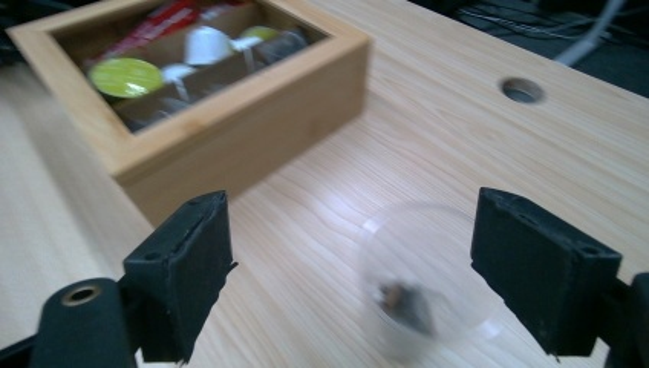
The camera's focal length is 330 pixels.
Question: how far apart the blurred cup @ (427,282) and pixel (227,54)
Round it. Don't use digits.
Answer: Twenty-seven centimetres.

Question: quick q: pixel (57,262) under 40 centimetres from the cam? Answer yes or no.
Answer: Yes.

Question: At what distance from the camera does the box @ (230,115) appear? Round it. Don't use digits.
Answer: Twenty-three centimetres.

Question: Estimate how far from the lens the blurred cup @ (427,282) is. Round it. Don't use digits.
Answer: Twenty-four centimetres.

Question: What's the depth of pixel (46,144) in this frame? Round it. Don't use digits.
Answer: Thirty-three centimetres.

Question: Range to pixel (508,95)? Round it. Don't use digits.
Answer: Thirty-eight centimetres.

